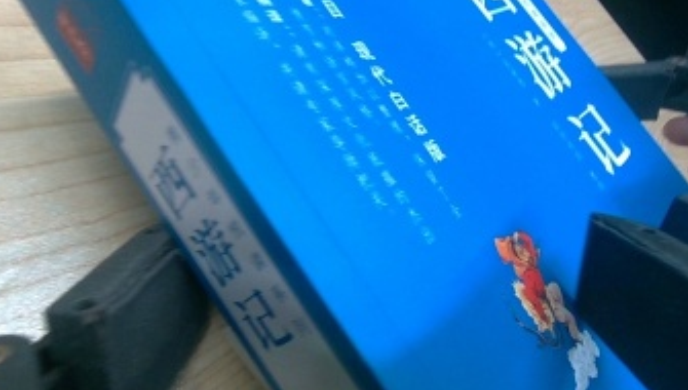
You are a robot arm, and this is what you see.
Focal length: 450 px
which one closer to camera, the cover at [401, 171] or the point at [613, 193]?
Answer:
The cover at [401, 171] is in front.
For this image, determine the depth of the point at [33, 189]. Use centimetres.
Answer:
The depth is 9.6 centimetres.
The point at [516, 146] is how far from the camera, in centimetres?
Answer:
Approximately 11.1 centimetres.
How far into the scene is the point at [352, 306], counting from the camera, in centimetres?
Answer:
7.2 centimetres, roughly.
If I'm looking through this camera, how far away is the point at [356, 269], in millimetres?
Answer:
Close to 67 millimetres.
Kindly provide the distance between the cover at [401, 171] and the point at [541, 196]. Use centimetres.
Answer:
It's about 4.3 centimetres.
